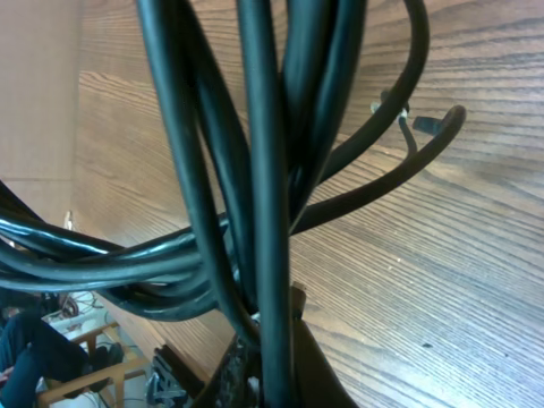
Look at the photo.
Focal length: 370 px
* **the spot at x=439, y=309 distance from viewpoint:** 0.277 m
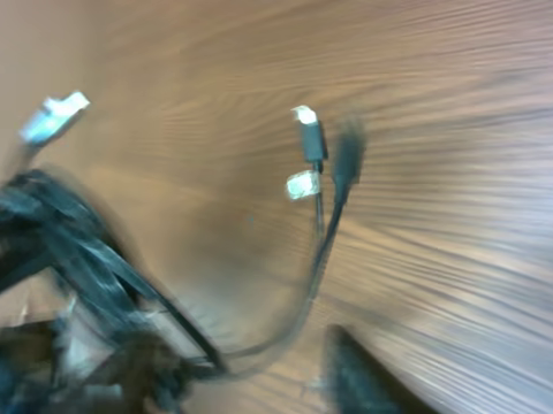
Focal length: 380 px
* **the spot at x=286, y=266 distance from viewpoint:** 0.390 m
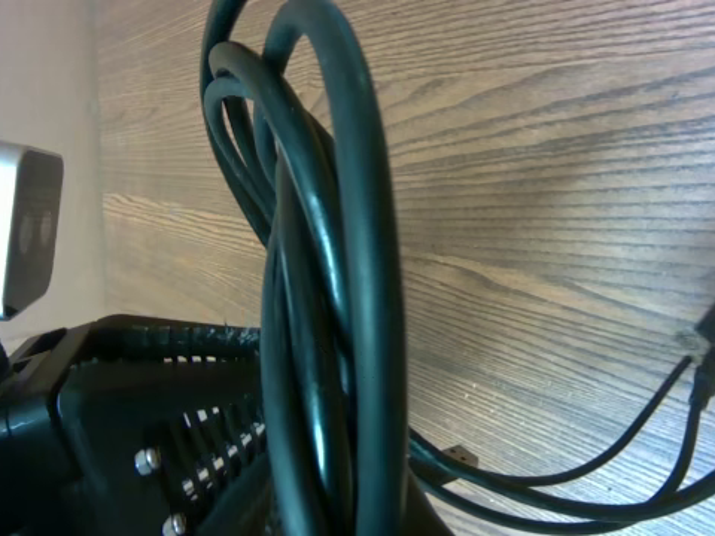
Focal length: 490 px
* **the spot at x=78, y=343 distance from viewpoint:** 0.151 m
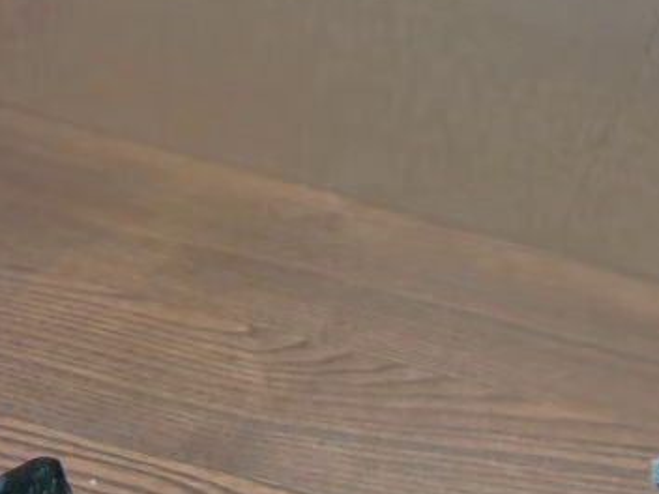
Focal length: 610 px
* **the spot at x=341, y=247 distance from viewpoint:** 0.527 m
